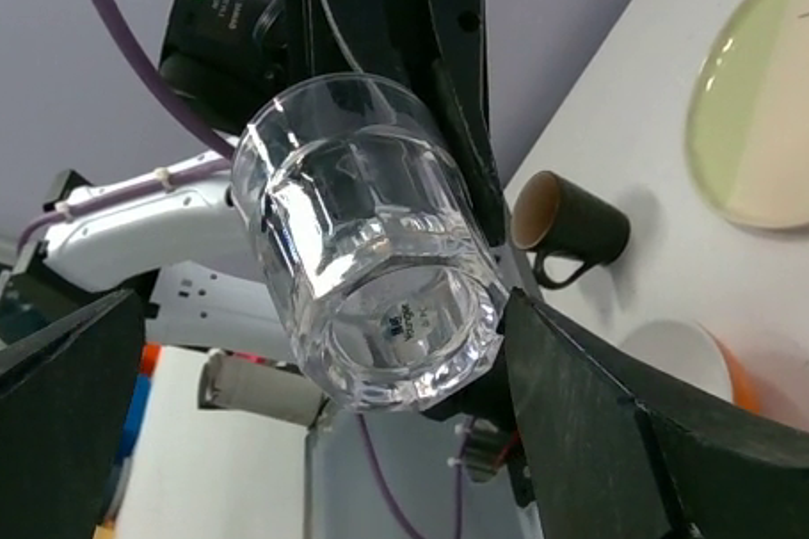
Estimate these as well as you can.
[request] Relative to the cup, is a leftward gripper move in the camera view a move toward or away from it?
[reply] Away from
[request] Would it be wrong to say the gripper is to the left of the cup in the wrist camera image?
[reply] No
